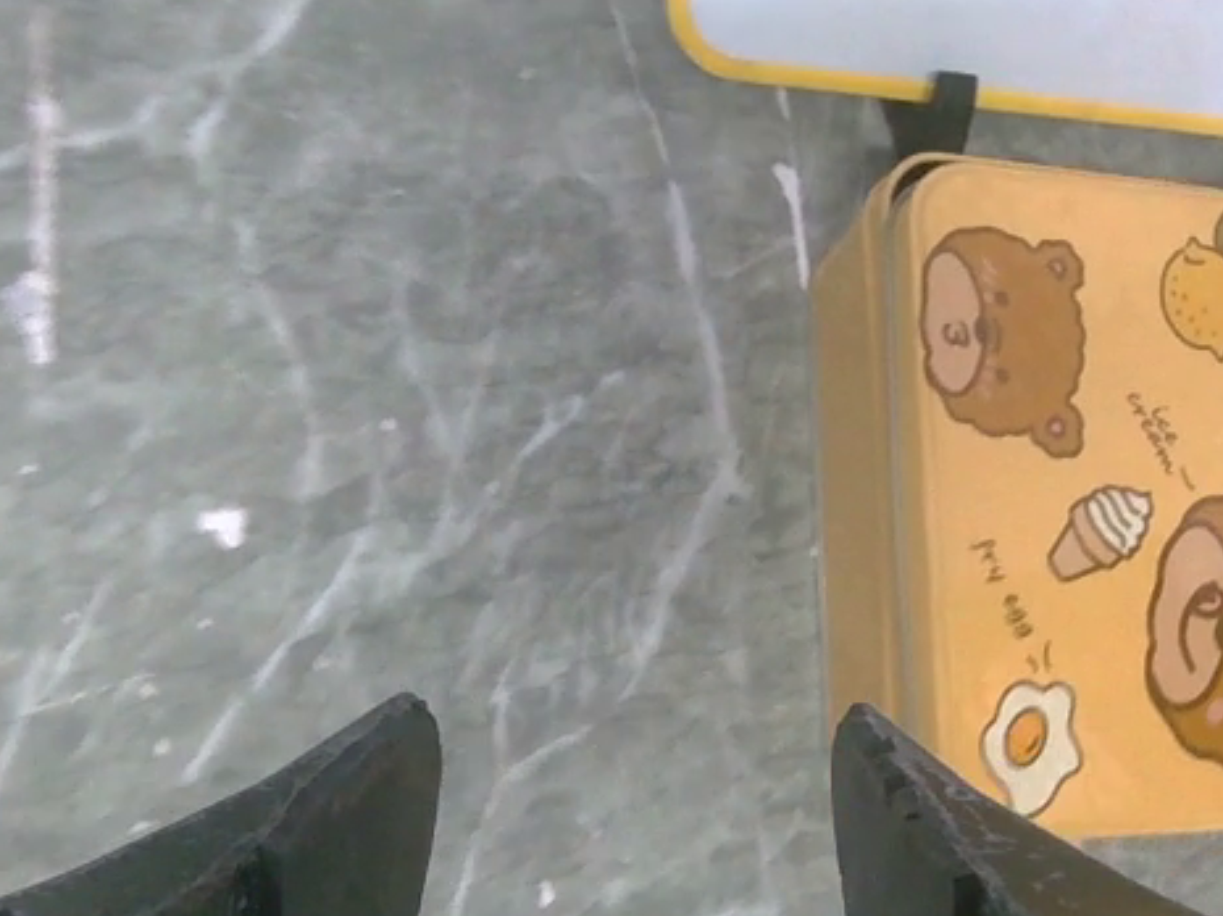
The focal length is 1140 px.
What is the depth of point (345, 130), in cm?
33.8
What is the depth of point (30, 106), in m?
0.316
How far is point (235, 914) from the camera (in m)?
0.081
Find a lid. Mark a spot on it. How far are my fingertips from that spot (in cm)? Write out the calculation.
Where the fingertips would meet: pixel (631, 717), depth ≈ 14.9 cm
Lid: pixel (1179, 490), depth ≈ 31.5 cm
Ahead = object depth − fingertip depth = 31.5 − 14.9 = 16.6 cm
Right of the fingertips ≈ 14.6 cm
Down from the fingertips ≈ -4.3 cm
Distance = √(ahead² + right² + down²) = √(16.6² + 14.6² + (-4.3)²) = 22.5 cm
